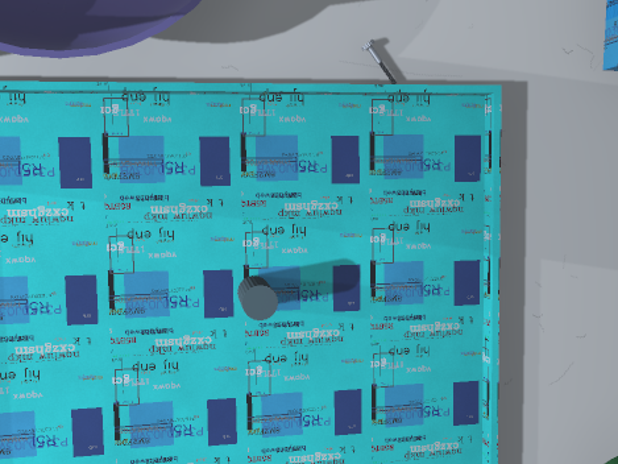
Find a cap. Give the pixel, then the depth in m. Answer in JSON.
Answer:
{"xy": [257, 298], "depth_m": 0.279}

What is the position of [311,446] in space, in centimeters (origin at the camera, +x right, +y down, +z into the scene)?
(0.1, 11.2, 32.1)

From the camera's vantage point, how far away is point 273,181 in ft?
1.009

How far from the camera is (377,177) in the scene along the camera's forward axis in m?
0.317

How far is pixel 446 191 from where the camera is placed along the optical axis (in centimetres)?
32.5

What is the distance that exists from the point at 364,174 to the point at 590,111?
133 millimetres

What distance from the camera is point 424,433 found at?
332mm

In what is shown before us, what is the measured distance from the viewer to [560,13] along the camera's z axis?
33.3 cm

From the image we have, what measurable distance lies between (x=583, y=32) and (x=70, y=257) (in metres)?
0.292

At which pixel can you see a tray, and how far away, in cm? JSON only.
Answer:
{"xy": [162, 349], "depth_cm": 30.3}

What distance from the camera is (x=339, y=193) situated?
0.314 metres

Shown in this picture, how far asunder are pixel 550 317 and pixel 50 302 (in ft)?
0.865

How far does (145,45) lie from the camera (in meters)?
0.294

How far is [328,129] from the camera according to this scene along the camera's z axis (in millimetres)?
311

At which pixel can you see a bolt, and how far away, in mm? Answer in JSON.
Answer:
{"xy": [378, 59], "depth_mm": 311}

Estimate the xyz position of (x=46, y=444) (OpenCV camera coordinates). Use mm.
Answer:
(-128, 104, 296)
